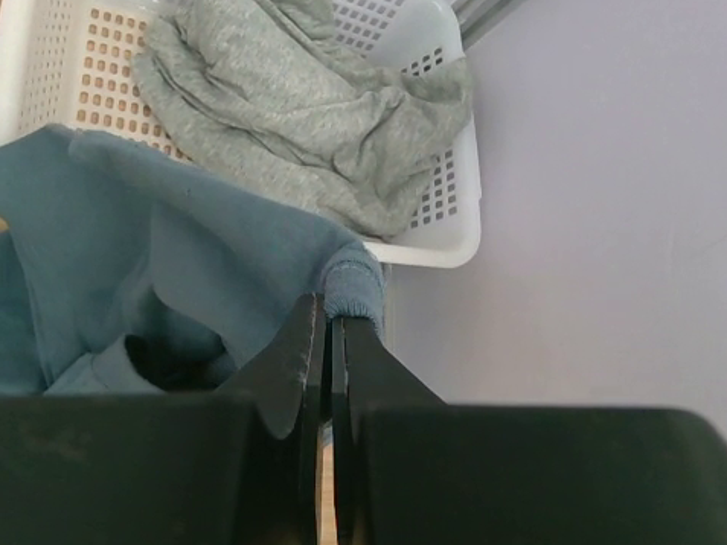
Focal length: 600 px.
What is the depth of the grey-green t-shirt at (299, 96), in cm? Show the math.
Actual span: about 25.5 cm
Endpoints: (153, 20), (431, 165)
Span in the image = sqrt((431 - 153)^2 + (165 - 20)^2) = 314 px
Distance = focal length * actual span / span in the image = 600 * 25.5 / 314 = 48.7 cm
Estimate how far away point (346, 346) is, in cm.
10.6
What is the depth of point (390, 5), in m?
0.540
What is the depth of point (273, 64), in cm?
45.8
